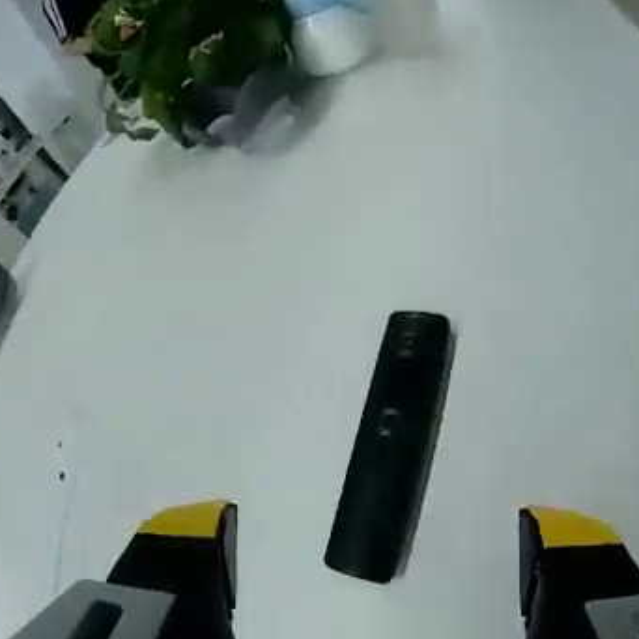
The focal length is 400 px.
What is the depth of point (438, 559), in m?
0.165
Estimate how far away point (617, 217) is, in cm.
23.0
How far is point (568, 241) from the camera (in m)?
0.233
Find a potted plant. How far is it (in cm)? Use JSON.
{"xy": [204, 23], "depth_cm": 32.8}
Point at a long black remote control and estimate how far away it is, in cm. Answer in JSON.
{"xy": [383, 490], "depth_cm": 18.1}
